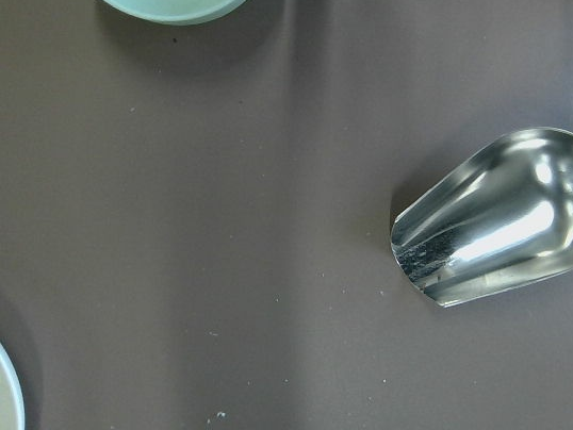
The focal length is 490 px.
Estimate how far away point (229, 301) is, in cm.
35.0
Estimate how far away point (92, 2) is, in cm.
35.5
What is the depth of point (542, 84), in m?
0.355
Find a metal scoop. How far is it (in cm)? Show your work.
Pixel: (511, 216)
Edge pixels: (520, 130), (567, 271)
Size in the image = √((567 − 520)² + (271 − 130)²) = 149 px
Real size ≈ 9.7 cm
Distance from the camera = focal length × real size ÷ size in the image = 490 × 9.7 ÷ 149 = 31.9 cm
